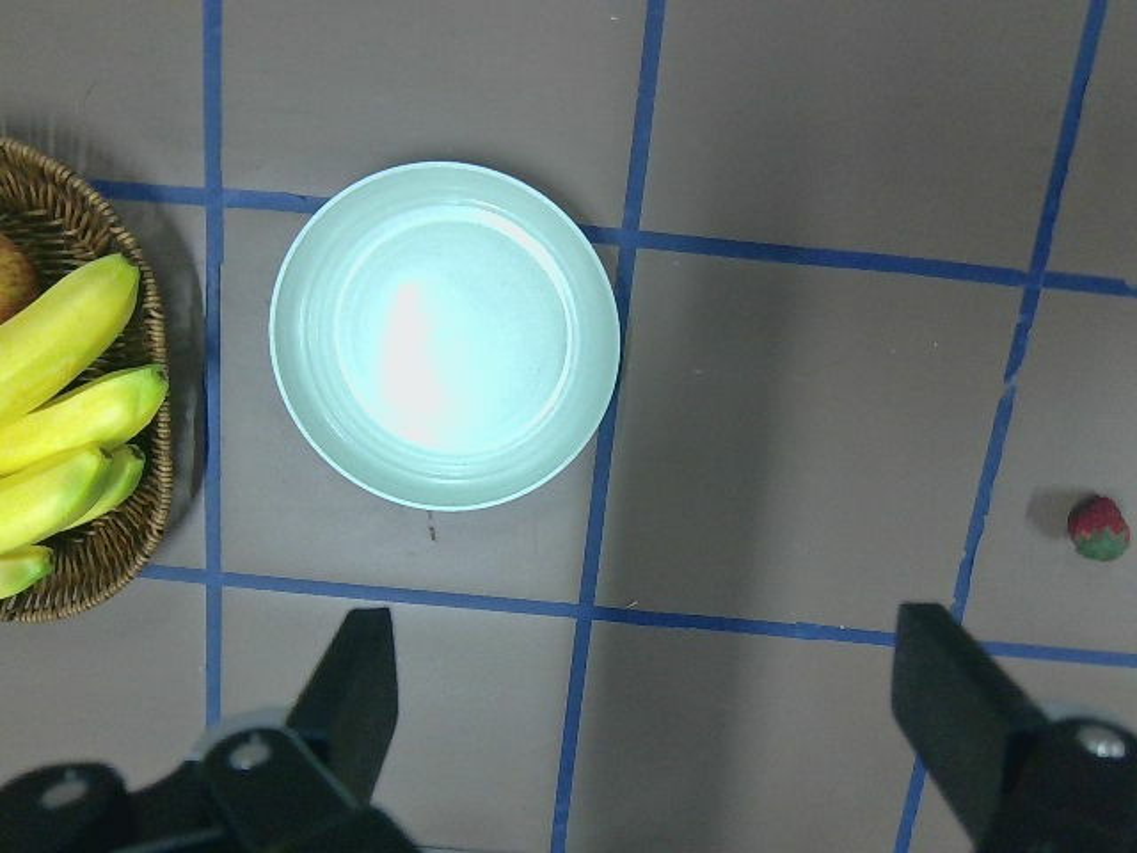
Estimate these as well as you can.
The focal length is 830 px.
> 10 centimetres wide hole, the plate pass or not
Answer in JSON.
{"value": false}
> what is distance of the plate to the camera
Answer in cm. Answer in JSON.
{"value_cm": 47.8}
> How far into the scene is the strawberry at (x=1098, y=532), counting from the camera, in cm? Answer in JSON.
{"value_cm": 49.3}
